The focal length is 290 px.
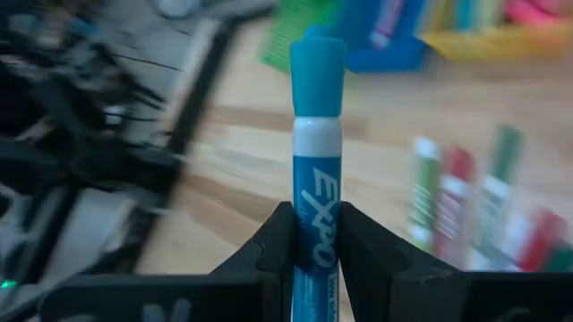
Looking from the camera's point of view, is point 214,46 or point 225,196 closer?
point 225,196

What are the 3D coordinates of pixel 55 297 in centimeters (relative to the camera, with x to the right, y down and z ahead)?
(-2.9, 1.7, 3.6)

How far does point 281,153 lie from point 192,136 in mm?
253

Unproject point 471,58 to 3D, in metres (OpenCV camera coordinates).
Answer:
(0.177, -0.100, 0.278)

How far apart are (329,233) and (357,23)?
35.4cm

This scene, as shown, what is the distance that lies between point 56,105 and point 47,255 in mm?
813

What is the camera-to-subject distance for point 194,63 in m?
0.68

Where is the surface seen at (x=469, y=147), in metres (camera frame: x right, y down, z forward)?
(0.164, -0.014, 0.261)

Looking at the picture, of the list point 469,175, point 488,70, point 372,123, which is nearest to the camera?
point 469,175

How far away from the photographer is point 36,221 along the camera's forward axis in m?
0.86

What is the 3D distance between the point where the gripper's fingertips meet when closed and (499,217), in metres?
0.20

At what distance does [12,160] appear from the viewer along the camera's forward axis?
213 mm

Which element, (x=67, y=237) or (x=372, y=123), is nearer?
(x=372, y=123)

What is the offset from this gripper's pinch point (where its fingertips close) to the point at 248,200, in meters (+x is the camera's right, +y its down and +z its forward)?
(-0.067, 0.036, 0.308)

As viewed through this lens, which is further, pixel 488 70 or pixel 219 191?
pixel 219 191

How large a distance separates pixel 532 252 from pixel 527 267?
1.1 cm

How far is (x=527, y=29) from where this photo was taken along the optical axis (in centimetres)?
21.3

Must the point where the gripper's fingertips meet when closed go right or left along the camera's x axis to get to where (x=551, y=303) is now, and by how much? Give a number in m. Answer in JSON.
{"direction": "right", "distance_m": 0.022}

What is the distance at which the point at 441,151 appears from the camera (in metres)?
0.28

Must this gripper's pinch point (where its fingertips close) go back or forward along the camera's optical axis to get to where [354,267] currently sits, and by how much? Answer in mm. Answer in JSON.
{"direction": "back", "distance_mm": 28}

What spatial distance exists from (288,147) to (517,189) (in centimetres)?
25.6

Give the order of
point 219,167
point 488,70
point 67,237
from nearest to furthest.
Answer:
1. point 488,70
2. point 219,167
3. point 67,237

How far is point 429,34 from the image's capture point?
271 millimetres

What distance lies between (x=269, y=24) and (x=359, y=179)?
0.38 metres

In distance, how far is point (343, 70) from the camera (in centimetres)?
9.1

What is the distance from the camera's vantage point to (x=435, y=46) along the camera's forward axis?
269 mm

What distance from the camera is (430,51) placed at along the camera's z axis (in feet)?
1.04
